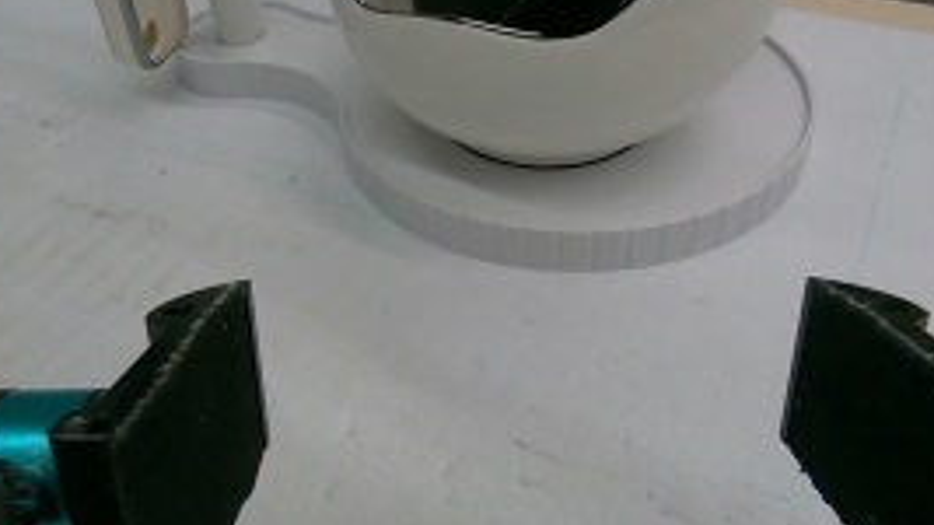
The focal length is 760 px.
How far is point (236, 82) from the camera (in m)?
0.30
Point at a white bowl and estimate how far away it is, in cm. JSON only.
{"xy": [543, 99], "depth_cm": 19.6}
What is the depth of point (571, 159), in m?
0.23
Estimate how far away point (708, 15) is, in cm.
18.6
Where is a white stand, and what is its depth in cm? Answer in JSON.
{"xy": [631, 211], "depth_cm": 22.7}
